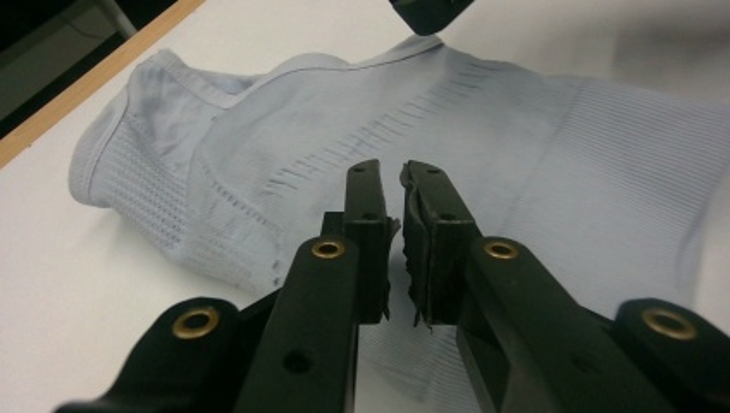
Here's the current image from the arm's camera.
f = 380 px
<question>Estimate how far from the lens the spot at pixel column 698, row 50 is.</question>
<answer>20.0 cm</answer>
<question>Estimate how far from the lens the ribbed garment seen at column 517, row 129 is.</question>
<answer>16.0 cm</answer>
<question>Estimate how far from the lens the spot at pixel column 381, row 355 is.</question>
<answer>11.6 cm</answer>
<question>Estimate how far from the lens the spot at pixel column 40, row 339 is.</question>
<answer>18.7 cm</answer>
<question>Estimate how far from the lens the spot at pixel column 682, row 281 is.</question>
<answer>13.7 cm</answer>
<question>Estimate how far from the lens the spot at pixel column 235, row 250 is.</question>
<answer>14.4 cm</answer>
